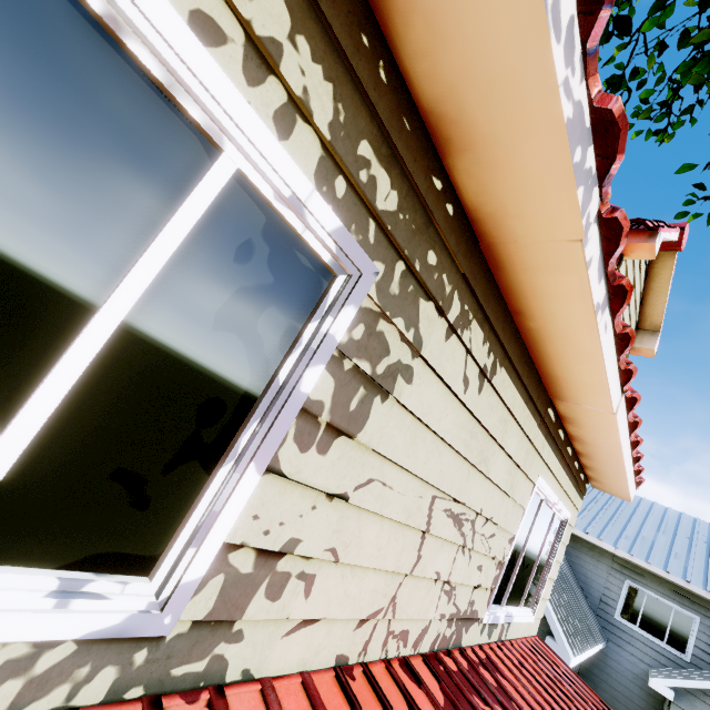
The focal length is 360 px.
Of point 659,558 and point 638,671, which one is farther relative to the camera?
point 659,558

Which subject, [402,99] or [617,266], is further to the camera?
[617,266]

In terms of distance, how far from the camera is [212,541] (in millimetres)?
1126

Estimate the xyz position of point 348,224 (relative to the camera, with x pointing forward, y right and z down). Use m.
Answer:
(1.26, -0.02, -0.46)

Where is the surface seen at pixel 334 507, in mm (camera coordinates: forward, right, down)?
(1511, -87, 649)

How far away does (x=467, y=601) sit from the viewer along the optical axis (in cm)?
278

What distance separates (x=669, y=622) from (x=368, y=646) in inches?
643

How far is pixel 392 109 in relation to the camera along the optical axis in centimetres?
129

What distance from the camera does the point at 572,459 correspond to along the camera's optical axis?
13.9 ft

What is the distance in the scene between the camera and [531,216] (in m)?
1.57

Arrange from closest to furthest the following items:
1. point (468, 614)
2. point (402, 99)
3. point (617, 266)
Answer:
point (402, 99)
point (468, 614)
point (617, 266)

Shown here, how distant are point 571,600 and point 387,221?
43.2ft

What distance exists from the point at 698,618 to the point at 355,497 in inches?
671

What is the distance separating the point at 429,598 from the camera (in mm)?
2303

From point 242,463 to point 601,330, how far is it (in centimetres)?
209

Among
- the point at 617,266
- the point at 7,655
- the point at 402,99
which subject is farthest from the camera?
the point at 617,266

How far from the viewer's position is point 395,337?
1.57 metres

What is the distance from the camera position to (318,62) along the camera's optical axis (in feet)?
3.51

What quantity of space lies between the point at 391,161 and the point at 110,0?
0.89 m

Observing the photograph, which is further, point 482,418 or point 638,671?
point 638,671

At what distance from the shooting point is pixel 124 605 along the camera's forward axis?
99cm

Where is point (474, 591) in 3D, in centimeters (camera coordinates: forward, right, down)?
(285, 96, 190)

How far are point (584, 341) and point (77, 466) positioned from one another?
2509mm
